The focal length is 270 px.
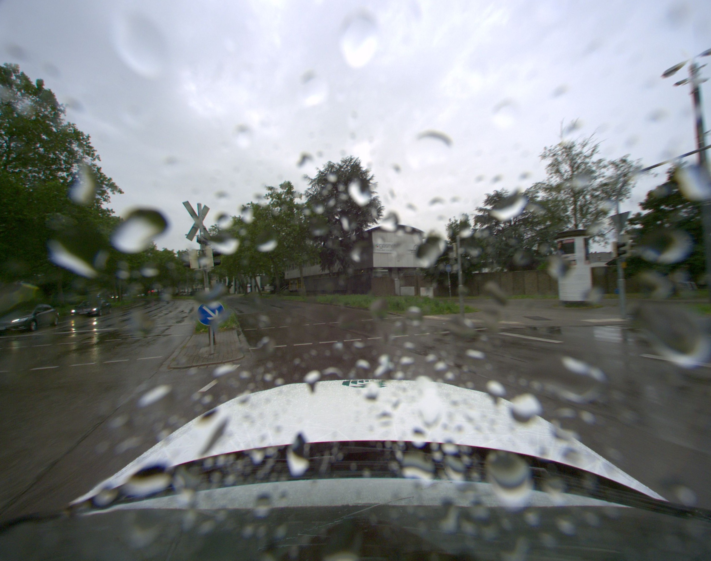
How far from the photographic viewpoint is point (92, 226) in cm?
2242

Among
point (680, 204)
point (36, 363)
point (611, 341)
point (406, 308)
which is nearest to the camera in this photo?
point (611, 341)

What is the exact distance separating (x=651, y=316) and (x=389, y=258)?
27.5 m

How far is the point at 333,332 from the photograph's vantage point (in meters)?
9.05

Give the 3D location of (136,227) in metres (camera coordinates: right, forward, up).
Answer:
(-49.22, 58.53, 11.18)

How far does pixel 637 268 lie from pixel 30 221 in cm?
4238

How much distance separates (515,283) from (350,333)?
22.8m

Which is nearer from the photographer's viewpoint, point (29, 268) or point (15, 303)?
point (29, 268)

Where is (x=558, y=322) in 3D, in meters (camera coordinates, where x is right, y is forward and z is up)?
(6.84, 9.19, -1.48)

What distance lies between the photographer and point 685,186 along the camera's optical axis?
1640 cm

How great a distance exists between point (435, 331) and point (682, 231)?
19.9 meters

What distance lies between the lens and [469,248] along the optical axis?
2398 centimetres

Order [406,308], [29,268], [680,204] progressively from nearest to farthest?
1. [406,308]
2. [680,204]
3. [29,268]

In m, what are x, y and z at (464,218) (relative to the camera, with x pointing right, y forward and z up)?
(10.10, 25.87, 5.83)

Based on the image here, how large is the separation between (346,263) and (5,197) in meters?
26.7

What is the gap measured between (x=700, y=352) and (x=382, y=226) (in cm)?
3212

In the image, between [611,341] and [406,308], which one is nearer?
[611,341]

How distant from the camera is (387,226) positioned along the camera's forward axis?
120 feet

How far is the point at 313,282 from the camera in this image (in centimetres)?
5497

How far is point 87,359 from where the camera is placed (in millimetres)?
7013

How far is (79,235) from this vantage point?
2321cm

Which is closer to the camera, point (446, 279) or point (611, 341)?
point (611, 341)

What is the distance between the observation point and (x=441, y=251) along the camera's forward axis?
2536 centimetres
